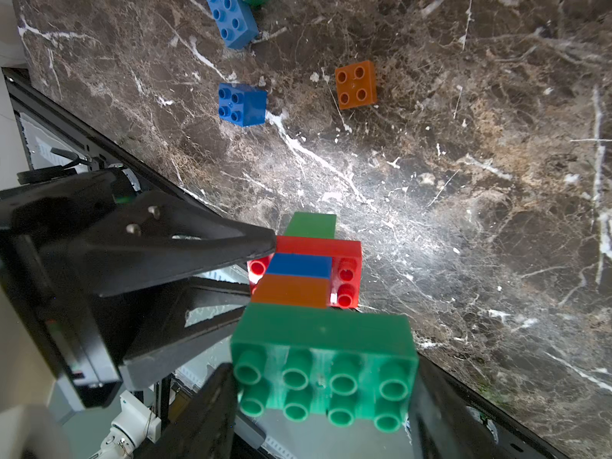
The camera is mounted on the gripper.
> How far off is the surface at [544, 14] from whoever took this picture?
6.6 inches
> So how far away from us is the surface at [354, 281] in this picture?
5.5 inches
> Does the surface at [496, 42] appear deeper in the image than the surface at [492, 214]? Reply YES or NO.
NO
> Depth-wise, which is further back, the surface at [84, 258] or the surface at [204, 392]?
The surface at [84, 258]
